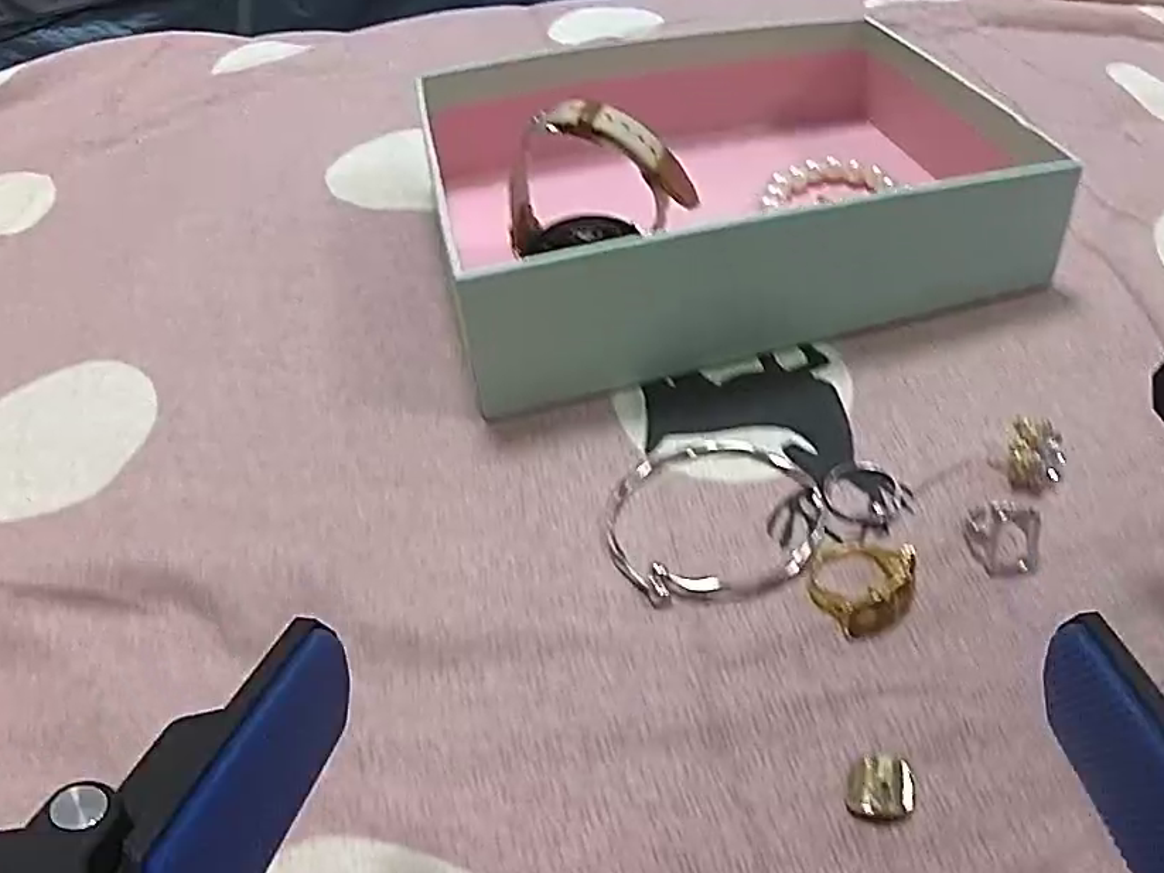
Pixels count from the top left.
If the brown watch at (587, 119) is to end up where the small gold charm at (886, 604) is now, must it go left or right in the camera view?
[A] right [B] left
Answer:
[A] right
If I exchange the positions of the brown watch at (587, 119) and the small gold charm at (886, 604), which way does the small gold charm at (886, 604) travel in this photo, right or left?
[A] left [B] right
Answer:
[A] left
